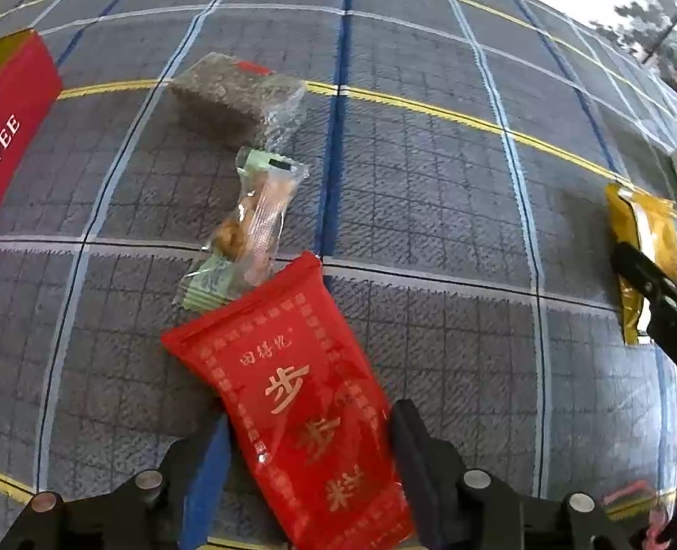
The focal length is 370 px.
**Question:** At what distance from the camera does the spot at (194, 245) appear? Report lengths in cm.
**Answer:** 14.1 cm

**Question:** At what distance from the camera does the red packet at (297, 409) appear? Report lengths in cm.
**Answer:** 11.1 cm

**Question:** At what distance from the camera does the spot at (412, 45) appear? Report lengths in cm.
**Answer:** 22.6 cm

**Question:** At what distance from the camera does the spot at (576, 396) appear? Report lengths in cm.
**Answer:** 14.2 cm

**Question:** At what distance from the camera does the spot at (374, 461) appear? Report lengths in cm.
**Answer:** 10.8 cm

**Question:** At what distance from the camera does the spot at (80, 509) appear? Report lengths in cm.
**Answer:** 5.8 cm

